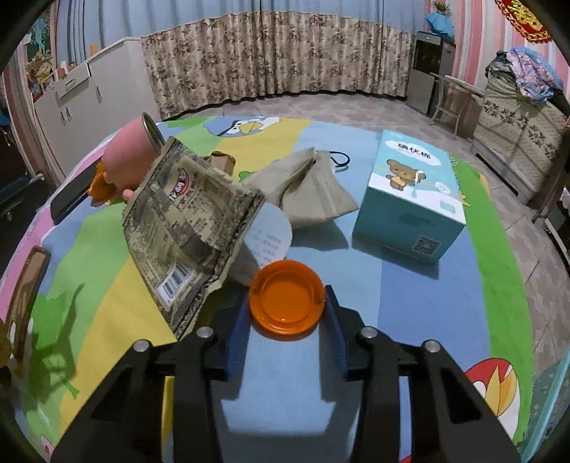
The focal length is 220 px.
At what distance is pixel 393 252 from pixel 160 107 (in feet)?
7.369

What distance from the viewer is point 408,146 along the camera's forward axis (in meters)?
0.159

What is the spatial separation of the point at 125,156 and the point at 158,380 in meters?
0.205

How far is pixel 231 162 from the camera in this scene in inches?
6.32

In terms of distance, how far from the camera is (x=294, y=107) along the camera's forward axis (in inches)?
66.81

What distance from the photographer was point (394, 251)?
0.143 m

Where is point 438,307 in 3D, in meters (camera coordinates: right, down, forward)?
(0.101, 0.049, 0.114)

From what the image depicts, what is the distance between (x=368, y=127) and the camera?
1.419 m

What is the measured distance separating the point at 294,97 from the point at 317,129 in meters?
2.096

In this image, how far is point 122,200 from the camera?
19.3cm

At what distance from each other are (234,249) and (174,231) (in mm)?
48

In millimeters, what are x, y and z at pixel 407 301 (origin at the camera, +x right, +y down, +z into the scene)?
(78, 43, 119)

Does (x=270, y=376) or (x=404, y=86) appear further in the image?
(x=404, y=86)

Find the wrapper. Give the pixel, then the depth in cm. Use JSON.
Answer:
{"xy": [189, 228], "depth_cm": 11.7}

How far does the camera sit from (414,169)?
134 millimetres

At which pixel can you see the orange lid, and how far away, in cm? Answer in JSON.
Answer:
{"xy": [287, 303], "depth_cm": 11.5}

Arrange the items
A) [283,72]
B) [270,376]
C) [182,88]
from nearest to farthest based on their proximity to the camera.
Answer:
[270,376] → [182,88] → [283,72]

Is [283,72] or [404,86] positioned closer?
[283,72]

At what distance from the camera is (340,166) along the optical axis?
0.209 m
